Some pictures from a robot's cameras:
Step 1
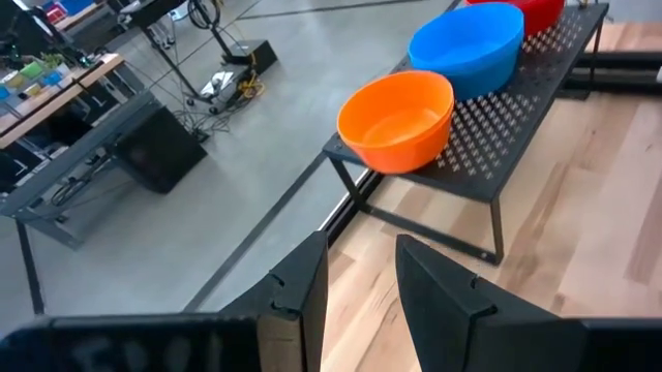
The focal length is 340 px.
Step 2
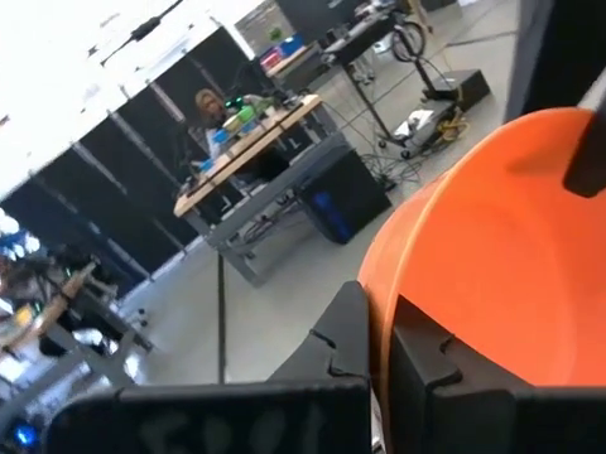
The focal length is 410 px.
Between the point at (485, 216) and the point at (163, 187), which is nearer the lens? The point at (485, 216)
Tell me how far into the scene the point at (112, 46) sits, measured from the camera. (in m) 3.66 m
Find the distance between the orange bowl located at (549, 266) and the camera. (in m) 0.14 m
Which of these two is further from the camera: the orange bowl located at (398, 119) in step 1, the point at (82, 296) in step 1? The point at (82, 296) in step 1
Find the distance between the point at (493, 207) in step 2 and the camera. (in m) 0.13 m
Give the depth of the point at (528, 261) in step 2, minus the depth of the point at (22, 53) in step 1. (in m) -2.25 m
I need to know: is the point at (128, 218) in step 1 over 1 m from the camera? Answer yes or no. Yes
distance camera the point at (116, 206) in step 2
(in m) 4.07 m
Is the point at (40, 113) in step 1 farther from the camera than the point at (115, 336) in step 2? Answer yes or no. No
